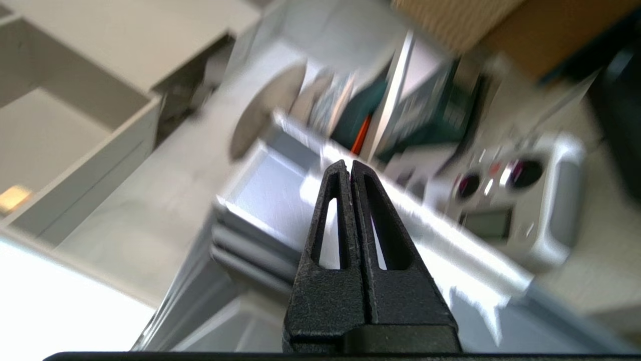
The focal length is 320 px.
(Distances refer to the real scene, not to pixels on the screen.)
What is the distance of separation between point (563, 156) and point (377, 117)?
39.37 inches

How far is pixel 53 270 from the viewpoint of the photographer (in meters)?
0.521

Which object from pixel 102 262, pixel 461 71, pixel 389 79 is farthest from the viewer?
pixel 389 79

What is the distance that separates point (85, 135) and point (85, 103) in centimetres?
12.7

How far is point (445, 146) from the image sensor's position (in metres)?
0.627

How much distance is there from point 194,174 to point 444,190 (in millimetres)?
1171

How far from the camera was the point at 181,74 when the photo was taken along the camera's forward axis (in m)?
1.290

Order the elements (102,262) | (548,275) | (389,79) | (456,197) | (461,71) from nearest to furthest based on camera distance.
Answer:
(548,275) < (456,197) < (461,71) < (102,262) < (389,79)

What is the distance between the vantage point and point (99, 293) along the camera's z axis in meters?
0.538

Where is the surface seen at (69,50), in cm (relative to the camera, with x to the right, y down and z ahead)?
(-87.3, -44.7, 109.9)

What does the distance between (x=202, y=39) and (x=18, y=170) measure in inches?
33.84

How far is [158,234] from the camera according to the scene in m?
1.226

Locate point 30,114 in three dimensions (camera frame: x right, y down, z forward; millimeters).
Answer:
(-1108, -249, 1208)

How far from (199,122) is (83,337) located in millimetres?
1198

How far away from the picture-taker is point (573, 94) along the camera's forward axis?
1.486 feet

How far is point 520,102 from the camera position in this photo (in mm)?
544

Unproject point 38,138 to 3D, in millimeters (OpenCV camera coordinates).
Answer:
(-1053, -155, 1182)

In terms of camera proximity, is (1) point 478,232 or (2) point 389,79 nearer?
(1) point 478,232

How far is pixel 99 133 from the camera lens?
1.297m

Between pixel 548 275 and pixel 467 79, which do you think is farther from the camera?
pixel 467 79

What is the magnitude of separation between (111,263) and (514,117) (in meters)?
1.260

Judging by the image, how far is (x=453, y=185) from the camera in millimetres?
513

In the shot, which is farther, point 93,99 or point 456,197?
point 93,99
